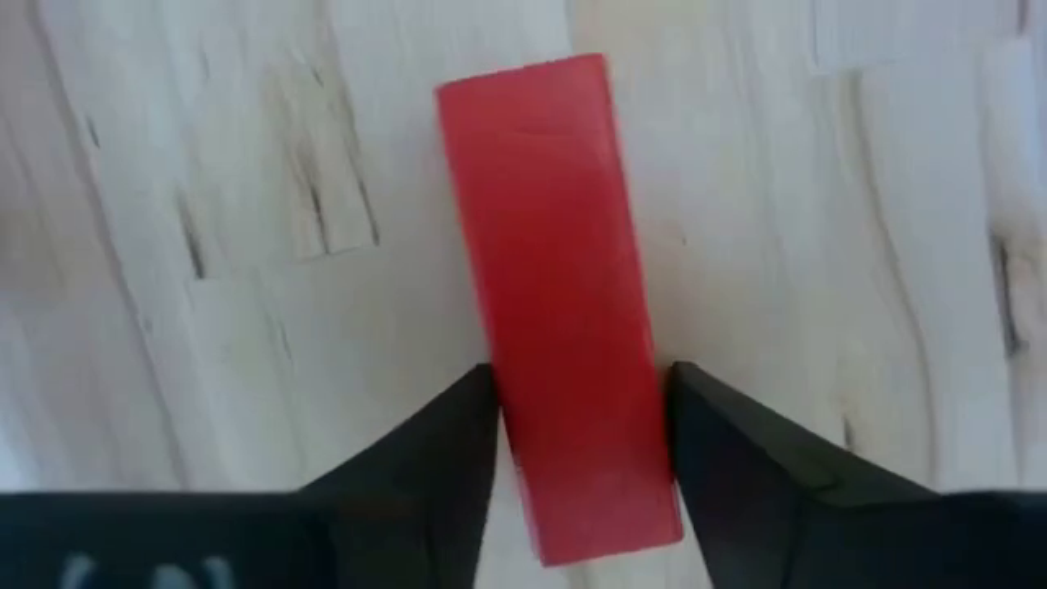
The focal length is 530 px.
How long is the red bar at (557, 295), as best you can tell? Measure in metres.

About 0.088 m.

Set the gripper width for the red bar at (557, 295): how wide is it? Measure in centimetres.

About 2.9 cm.

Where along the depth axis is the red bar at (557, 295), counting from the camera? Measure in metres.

About 0.092 m.

